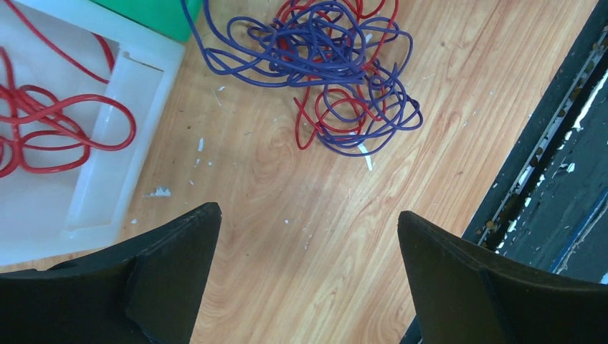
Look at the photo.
Q: Horizontal alignment with the white plastic bin @ (62, 208) requires moving which way, left or right?
A: left
Q: Give me the range from the camera to the white plastic bin @ (62, 208). Measure in centimeters.
A: 16.6cm
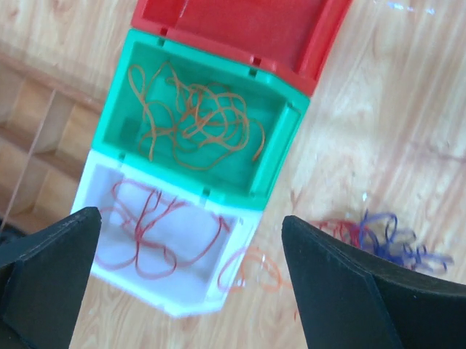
Q: Horizontal alignment with the green plastic bin @ (248, 183) requires moving which way, left or right?
A: right
Q: Give me the range from the camera to the wooden divided tray @ (6, 123). Measure in centimeters.
A: 41.5cm
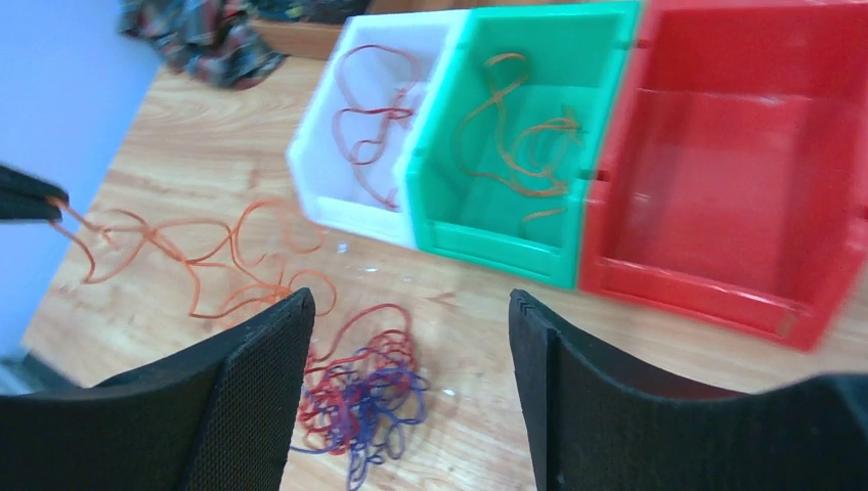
Q: Horizontal alignment with the green plastic bin @ (516, 30) requires moving which way, left or right?
A: right
Q: Give me the range from the camera to the green plastic bin @ (516, 30). Measure in centimeters.
A: 32.1cm
